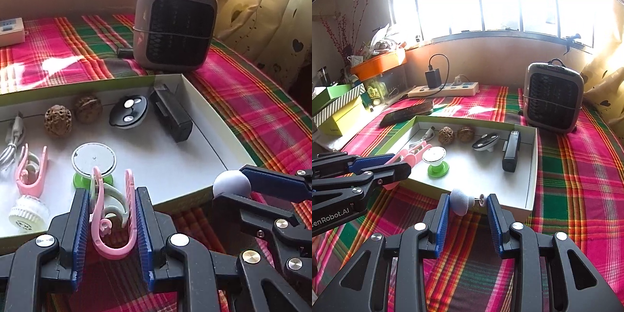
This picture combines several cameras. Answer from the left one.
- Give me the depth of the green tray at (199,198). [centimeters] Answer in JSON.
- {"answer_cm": 18.8}
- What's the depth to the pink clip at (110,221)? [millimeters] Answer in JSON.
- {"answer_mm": 113}
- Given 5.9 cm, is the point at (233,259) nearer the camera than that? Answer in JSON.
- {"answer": false}
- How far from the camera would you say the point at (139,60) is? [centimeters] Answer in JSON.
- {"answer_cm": 31.8}
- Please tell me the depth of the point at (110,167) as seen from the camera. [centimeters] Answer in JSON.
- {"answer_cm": 17.1}
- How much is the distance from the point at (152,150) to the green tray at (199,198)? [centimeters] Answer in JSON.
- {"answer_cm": 7.2}
